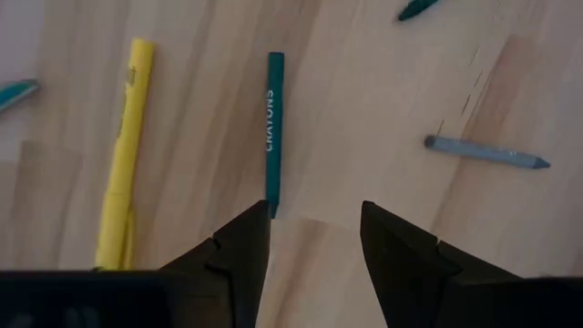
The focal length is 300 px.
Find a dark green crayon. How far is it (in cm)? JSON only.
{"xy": [274, 132], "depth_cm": 15.5}
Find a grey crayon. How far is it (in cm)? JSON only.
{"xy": [485, 152], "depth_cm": 18.1}
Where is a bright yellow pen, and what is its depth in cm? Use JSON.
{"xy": [123, 173], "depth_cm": 14.5}
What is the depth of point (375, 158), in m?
0.173
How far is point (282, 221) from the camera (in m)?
0.172
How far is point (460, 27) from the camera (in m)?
0.165
